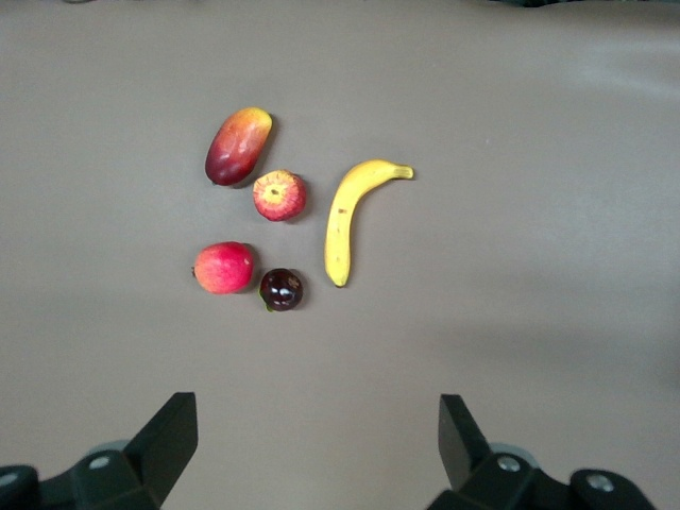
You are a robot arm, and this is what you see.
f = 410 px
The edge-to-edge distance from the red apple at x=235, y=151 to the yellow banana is 4.7 inches.
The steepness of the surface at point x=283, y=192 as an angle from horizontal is 5°.
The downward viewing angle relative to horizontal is 82°.
